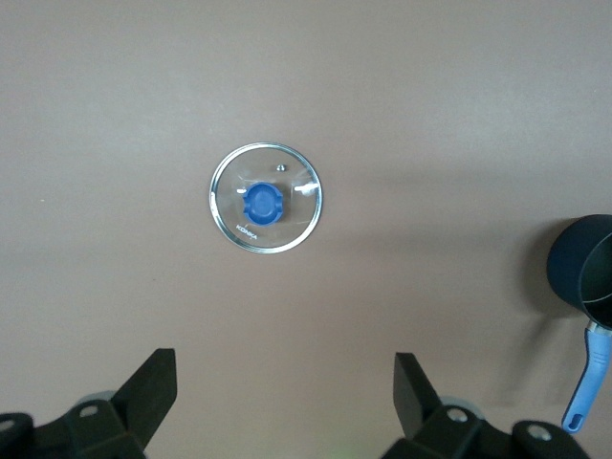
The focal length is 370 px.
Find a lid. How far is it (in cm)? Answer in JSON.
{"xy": [266, 193], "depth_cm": 52.1}
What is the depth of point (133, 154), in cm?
56.2
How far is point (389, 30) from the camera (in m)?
0.531
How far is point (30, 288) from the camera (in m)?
0.606
